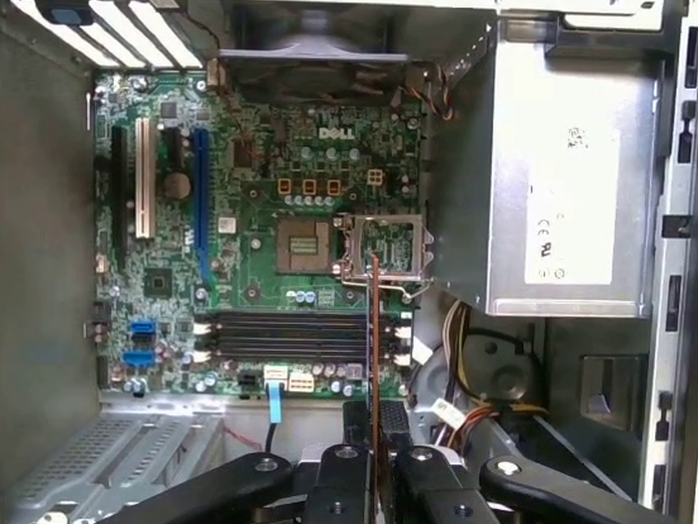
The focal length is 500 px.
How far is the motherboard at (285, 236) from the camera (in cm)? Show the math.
Actual size ≈ 24.4 cm
Opposite edges: (96, 232), (422, 239)
Size in the image = √((422 − 96)² + (239 − 232)²) = 326 px
Depth = focal length × actual size / size in the image = 500 × 24.4 / 326 = 37.4 cm
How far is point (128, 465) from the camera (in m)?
0.31
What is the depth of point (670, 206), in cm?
22.9
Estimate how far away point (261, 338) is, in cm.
38.1
